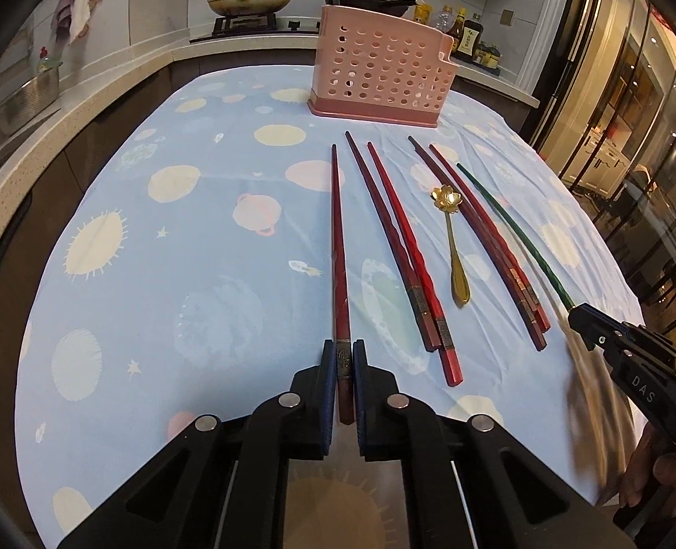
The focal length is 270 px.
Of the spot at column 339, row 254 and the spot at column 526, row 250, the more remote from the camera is the spot at column 526, row 250.
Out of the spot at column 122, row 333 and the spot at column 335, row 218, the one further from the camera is the spot at column 335, row 218.
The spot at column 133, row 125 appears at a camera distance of 0.404m.
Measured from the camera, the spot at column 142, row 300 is 0.132m away.
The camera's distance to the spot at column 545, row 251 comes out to 0.212m.
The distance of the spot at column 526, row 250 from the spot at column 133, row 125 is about 0.716m.
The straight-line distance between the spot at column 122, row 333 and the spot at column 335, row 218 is 0.156m.
